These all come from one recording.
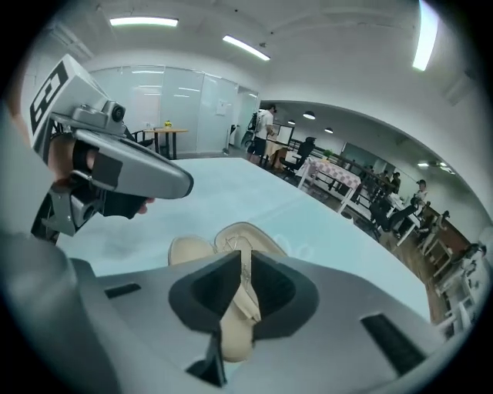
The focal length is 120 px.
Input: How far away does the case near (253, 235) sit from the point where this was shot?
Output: About 0.19 metres.
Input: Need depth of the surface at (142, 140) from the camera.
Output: About 2.04 metres.
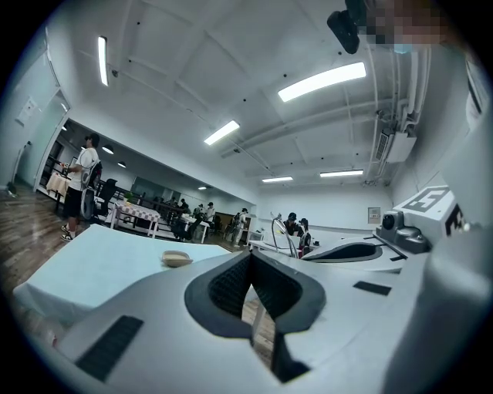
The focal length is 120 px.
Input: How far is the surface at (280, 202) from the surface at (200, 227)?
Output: About 3.58 metres.
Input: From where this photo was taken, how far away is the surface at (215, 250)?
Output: About 1.07 metres.
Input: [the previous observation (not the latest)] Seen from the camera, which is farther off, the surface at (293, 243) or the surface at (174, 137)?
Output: The surface at (174, 137).
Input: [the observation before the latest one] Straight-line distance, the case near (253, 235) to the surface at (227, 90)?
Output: About 4.07 metres.
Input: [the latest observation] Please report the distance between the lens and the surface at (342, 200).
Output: About 3.47 metres.
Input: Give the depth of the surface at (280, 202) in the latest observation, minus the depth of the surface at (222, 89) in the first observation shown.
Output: 2.50 metres.
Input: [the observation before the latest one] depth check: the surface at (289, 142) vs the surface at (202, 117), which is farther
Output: The surface at (202, 117).
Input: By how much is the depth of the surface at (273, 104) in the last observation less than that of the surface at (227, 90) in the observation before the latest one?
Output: 0.65 metres.
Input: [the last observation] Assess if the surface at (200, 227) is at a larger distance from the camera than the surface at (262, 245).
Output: Yes.
